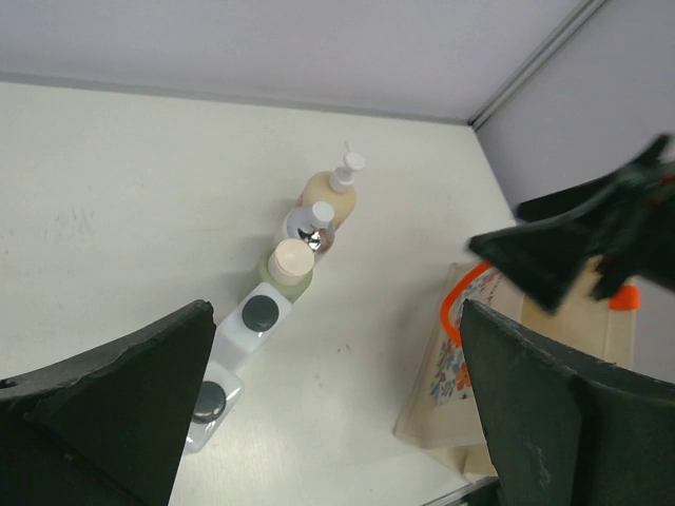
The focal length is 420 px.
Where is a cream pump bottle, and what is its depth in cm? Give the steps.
Pixel: (329, 187)
Edge pixels: (318, 173), (355, 196)
Span in the image = sqrt((355 - 318)^2 + (196 - 173)^2) = 44 px
Physical span: about 6.3 cm
Depth = focal length * physical span / span in the image = 420 * 6.3 / 44 = 60.1 cm
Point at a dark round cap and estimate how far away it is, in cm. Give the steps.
Pixel: (261, 310)
Edge pixels: (247, 327), (273, 300)
Span in the image = sqrt((273 - 247)^2 + (327 - 300)^2) = 37 px
Physical span: about 3.7 cm
Depth = focal length * physical span / span in the image = 420 * 3.7 / 37 = 42.0 cm
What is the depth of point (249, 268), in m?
0.617
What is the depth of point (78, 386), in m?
0.076
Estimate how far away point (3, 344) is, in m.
0.460
